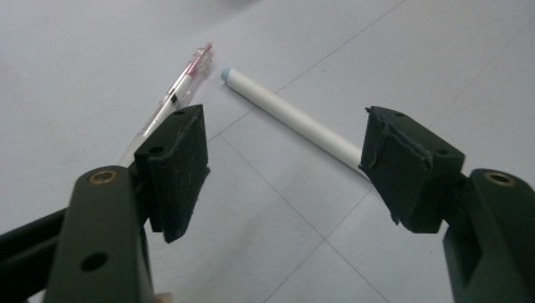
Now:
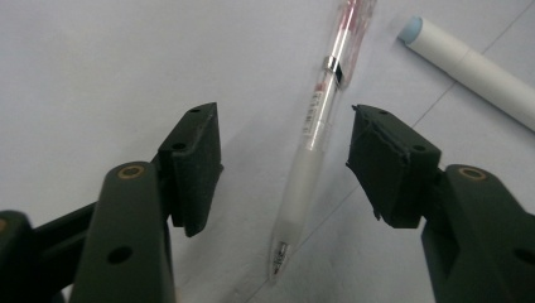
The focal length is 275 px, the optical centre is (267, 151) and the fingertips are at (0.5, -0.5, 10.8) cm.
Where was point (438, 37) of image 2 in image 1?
[238, 77]
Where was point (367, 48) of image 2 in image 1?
[205, 88]
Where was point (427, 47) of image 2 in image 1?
[233, 83]
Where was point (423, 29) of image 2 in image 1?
[230, 73]
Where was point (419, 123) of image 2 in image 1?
[228, 128]
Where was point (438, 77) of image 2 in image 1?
[245, 103]
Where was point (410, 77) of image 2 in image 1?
[228, 103]
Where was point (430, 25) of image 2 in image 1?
[235, 71]
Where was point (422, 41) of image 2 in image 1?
[230, 79]
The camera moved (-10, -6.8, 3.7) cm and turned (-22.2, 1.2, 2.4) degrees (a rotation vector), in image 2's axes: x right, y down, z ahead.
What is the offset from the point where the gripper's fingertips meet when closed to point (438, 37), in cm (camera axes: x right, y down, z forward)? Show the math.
Match in image 1: (238, 77)
Lens distortion: small
With the camera's turn undone = (238, 77) rotated by (22.2, -1.2, -2.4) degrees = (219, -57)
Disparity in x = 219 - 438 = -219 px
Pixels from centre = 219 - 267 = -48 px
Depth = (focal length * move right - pixels from centre * move ahead) / disparity = (275 * (-10) - (-48) * 3.7) / (-219) = (-2750 - (-177.6)) / (-219) = -2572.4 / (-219) = 11.7 cm
Right of the camera = (x - centre x) * depth / focal length = (438 - 267) * 11.7 / 275 = 7.3 cm
Down from the camera = (y - centre y) * depth / focal length = (37 - 151) * 11.7 / 275 = -4.9 cm
Offset = (right, down, depth) - fingertips = (7.3, -4.9, 11.7) - (0.5, -0.5, 10.8) = (6.8, -4.4, 0.9) cm
Would closing now pinch that exact spot? no
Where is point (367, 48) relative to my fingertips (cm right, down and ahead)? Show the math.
Match in image 1: (205, 88)
Lens distortion: small
With the camera's turn undone = (205, 88) rotated by (22.2, -1.2, -2.4) degrees = (181, -39)
Disparity in x = 181 - 367 = -186 px
Pixels from centre = 181 - 267 = -86 px
Depth = (focal length * move right - pixels from centre * move ahead) / disparity = (275 * (-10) - (-86) * 3.7) / (-186) = (-2750 - (-318.2)) / (-186) = -2431.8 / (-186) = 13.1 cm
Right of the camera = (x - centre x) * depth / focal length = (367 - 267) * 13.1 / 275 = 4.8 cm
Down from the camera = (y - centre y) * depth / focal length = (48 - 151) * 13.1 / 275 = -4.9 cm
Offset = (right, down, depth) - fingertips = (4.8, -4.9, 13.1) - (0.5, -0.5, 10.8) = (4.3, -4.4, 2.3) cm
Would closing now pinch that exact spot? no
